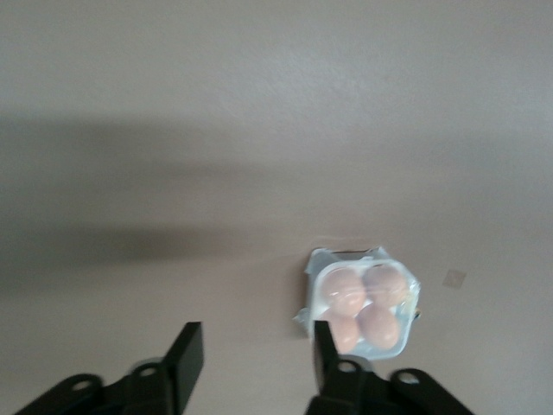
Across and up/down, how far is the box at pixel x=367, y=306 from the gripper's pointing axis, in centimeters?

10.3 right; 5.5 down

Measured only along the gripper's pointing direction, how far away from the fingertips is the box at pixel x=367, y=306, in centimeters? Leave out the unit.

18.4

